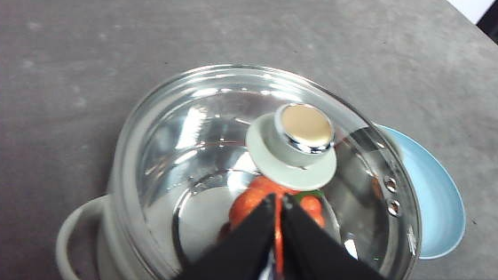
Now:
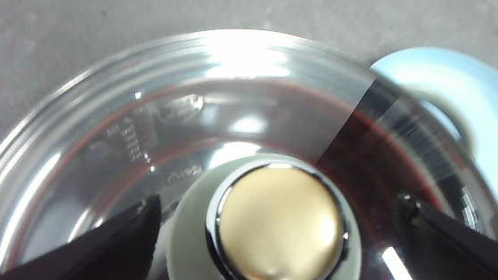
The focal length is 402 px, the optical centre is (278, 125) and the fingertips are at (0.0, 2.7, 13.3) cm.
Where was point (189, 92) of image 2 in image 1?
[241, 98]
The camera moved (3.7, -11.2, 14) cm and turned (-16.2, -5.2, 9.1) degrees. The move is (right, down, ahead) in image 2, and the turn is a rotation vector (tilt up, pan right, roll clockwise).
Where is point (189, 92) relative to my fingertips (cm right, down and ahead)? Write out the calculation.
In image 1: (241, 98)
Lens distortion: small
Corrected for the turn = (241, 98) rotated by (16.2, 5.2, -9.1) degrees = (263, -17)
Shift in y = -17 − 92 = -109 px
Pixels from centre = -17 − 125 = -142 px
Depth = (focal length × move down − pixels from centre × move ahead) / shift = (402 × (-11.2) − (-142) × 14) / (-109) = (-4502.4 − (-1988)) / (-109) = -2514.4 / (-109) = 23.1 cm
Right of the camera = (x − centre x) × depth / focal length = (189 − 278) × 23.1 / 402 = -5.1 cm
Down from the camera = (y − centre y) × depth / focal length = (92 − 125) × 23.1 / 402 = -1.9 cm
From the fingertips = (right, down, depth) − fingertips = (-5.1, -1.9, 23.1) − (0.0, 2.7, 13.3) = (-5.1, -4.6, 9.8) cm
Between the fingers? no
